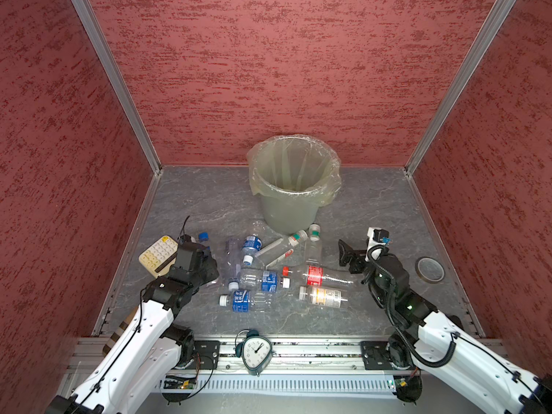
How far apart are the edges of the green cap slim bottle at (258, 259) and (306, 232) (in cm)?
20.0
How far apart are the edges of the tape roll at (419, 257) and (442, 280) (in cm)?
9.7
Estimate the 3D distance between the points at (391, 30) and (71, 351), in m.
1.338
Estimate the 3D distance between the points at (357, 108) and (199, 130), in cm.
64.5
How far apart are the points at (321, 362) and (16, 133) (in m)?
0.947
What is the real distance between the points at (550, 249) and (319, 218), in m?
0.642
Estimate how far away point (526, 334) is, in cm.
70.6
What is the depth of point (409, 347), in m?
0.569
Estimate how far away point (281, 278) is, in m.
0.864
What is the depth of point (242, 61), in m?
0.884
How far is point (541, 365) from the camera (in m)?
0.667
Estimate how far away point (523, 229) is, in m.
0.712
